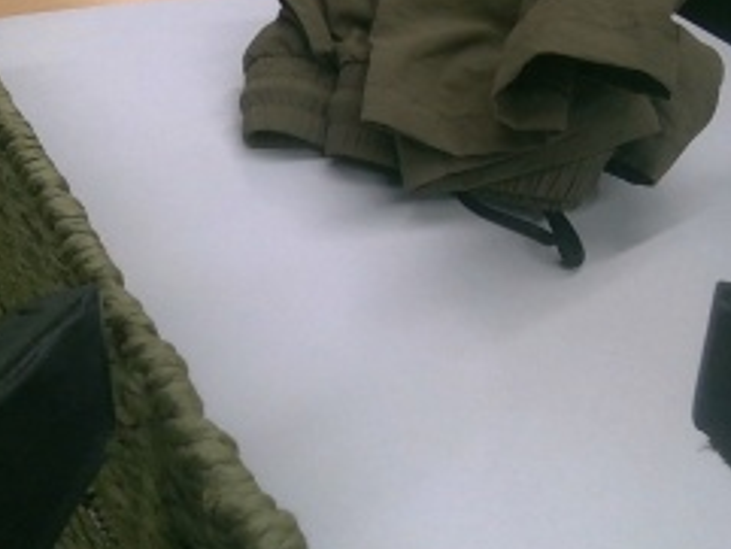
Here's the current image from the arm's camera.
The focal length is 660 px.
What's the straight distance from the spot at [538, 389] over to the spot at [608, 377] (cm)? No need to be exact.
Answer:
Just about 3 centimetres.
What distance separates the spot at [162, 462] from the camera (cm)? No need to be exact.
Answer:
11 centimetres or so.
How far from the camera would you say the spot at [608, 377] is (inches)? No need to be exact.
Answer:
Approximately 11 inches.
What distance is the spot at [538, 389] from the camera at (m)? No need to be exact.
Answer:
Somewhere near 0.27 metres.
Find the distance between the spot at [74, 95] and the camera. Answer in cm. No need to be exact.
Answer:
About 34 centimetres from the camera.
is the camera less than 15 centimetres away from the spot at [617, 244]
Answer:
no
